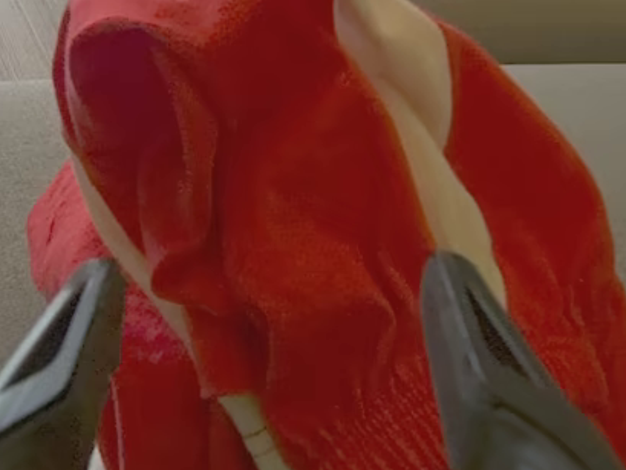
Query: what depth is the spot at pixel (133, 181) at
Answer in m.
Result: around 0.146 metres
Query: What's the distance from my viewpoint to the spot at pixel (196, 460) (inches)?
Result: around 6.6 inches
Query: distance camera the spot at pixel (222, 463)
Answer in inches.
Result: around 6.5 inches
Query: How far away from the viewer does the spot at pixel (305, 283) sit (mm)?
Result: around 144 millimetres
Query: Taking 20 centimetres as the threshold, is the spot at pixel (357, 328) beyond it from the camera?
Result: no
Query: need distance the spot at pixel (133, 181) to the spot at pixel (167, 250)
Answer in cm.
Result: around 1.5 centimetres
